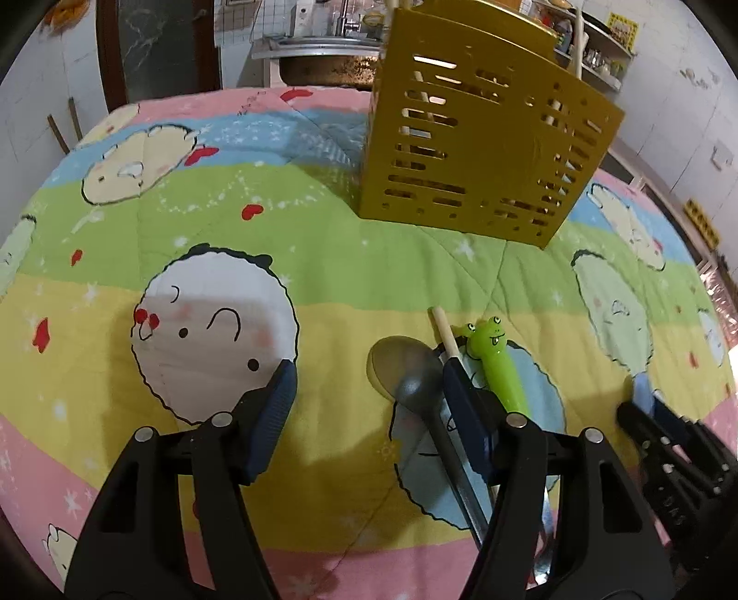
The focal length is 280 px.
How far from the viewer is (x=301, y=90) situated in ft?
0.932

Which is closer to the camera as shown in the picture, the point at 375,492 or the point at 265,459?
the point at 265,459

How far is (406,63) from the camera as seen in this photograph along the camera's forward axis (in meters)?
0.098

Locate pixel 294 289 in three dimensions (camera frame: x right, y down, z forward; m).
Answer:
(-0.037, -0.002, 0.140)

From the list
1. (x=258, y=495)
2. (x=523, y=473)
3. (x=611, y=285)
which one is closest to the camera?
(x=523, y=473)

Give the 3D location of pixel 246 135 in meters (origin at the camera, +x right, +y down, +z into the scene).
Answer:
(-0.112, -0.144, 0.213)

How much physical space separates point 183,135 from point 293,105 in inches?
4.88

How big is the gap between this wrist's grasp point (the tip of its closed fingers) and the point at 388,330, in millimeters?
20

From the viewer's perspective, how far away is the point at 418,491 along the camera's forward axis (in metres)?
0.095

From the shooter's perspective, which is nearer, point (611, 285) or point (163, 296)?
point (163, 296)

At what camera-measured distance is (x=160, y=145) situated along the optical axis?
0.658 feet

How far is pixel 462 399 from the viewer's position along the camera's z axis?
0.091 metres

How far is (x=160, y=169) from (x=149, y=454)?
23.1cm

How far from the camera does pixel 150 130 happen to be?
21.6 centimetres

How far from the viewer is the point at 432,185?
156 mm

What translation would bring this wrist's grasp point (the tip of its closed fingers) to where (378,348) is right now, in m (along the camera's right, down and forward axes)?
(0.005, -0.010, -0.002)

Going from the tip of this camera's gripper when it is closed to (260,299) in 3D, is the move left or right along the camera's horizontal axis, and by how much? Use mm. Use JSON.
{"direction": "left", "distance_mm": 53}

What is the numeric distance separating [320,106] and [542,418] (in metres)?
0.332

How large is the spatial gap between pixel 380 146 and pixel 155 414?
0.172 metres

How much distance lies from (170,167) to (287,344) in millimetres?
193

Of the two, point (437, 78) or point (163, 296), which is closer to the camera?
point (437, 78)

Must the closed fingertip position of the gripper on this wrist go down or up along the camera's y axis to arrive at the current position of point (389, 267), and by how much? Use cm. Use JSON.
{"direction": "up", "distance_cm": 4.9}

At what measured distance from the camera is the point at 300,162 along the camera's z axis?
7.69 inches

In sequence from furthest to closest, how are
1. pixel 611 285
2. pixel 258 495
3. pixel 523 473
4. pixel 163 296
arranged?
pixel 611 285, pixel 163 296, pixel 258 495, pixel 523 473

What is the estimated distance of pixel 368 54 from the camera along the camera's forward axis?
0.656 m

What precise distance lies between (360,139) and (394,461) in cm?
24.0

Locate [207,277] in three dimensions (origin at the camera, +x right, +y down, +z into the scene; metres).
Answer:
(-0.086, -0.009, 0.135)
